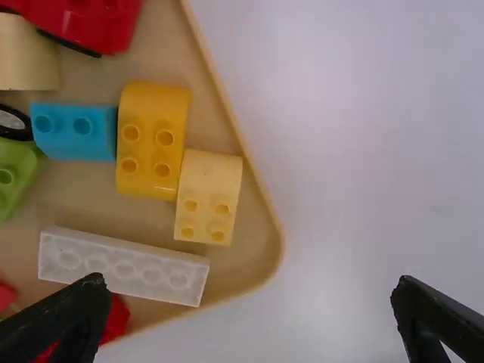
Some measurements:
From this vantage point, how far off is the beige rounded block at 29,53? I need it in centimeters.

approximately 13.5 cm

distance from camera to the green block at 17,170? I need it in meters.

approximately 0.145 m

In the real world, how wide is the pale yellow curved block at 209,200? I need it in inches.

approximately 1.2 in

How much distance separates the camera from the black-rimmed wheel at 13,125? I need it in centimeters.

approximately 14.5 cm

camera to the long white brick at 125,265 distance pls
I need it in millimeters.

approximately 174 mm

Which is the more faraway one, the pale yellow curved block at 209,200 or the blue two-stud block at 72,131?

the pale yellow curved block

